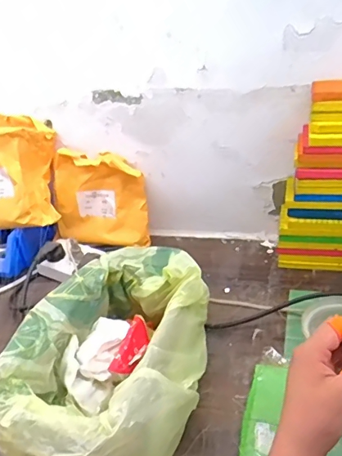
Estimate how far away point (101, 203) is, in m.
0.79
